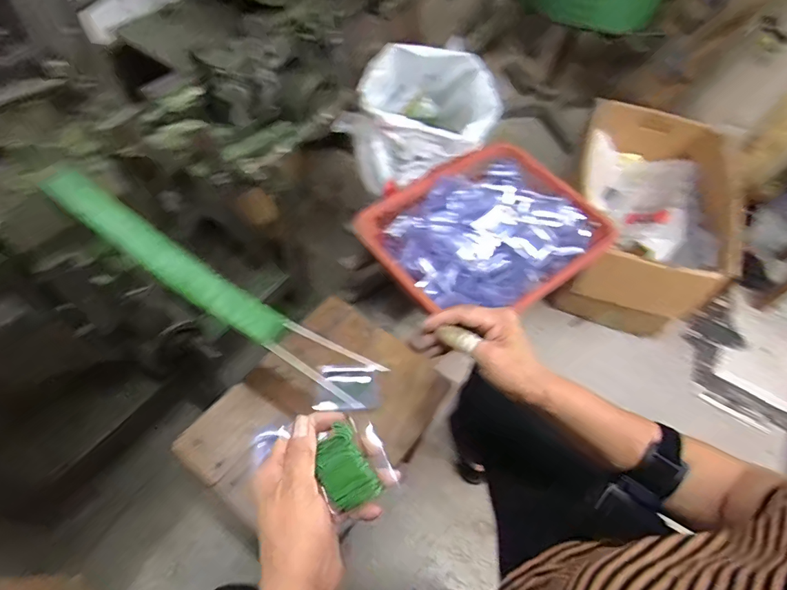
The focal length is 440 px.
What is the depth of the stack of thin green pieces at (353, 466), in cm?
33.0
